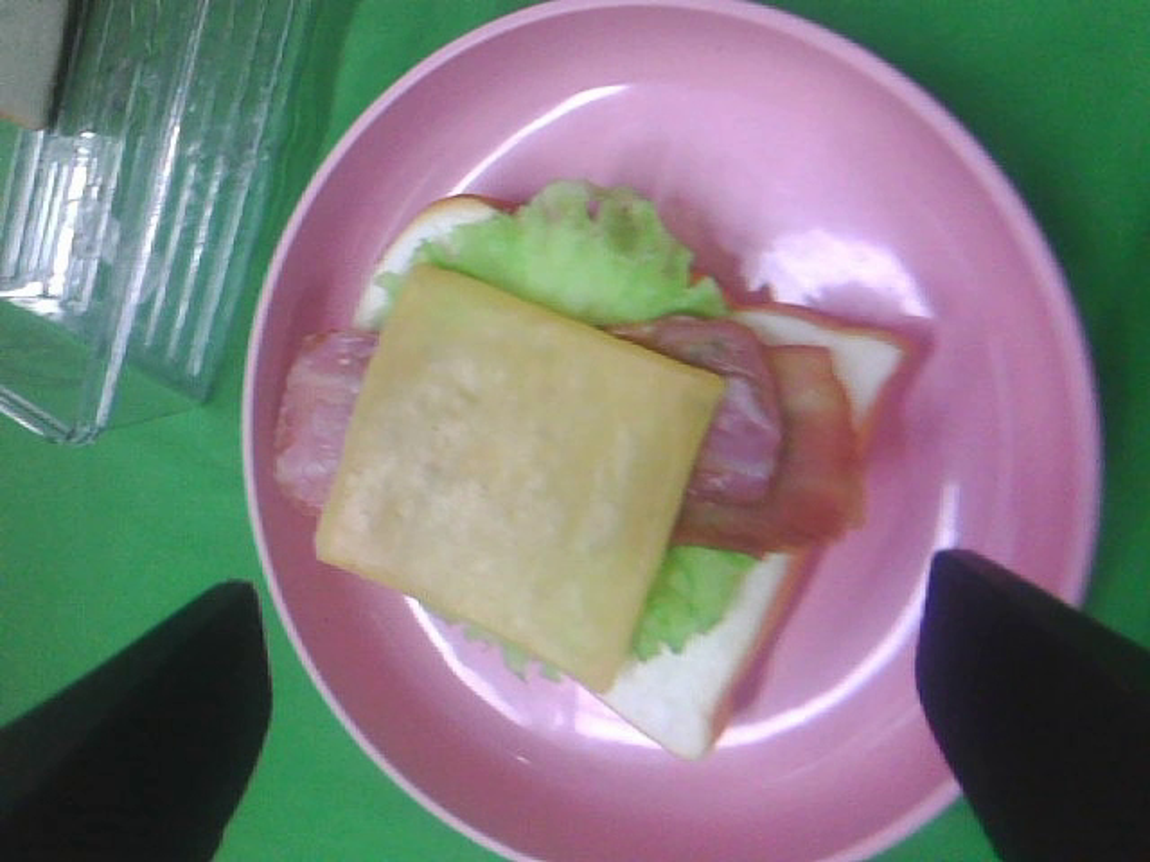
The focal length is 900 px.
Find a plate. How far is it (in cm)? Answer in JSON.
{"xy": [816, 180], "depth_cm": 20.3}
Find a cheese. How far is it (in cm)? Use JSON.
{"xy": [521, 449], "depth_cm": 22.1}
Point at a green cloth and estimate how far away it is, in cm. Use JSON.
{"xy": [126, 525], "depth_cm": 32.1}
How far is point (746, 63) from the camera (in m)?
0.194
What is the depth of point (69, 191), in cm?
31.8
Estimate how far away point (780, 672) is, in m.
0.220
